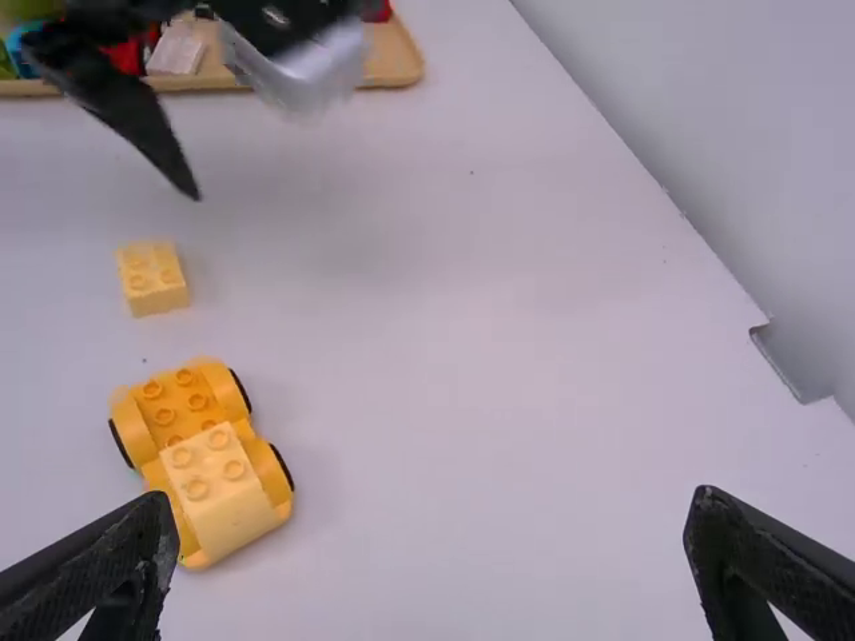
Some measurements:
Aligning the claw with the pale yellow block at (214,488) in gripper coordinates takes 92mm to the left and 85mm down.
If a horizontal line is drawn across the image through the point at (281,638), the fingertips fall above it.
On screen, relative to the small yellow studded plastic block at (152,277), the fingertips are lower.
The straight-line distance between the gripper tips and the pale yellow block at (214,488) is 159mm.
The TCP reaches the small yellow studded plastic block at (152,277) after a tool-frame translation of 160mm to the left, 32mm down and 210mm forward.
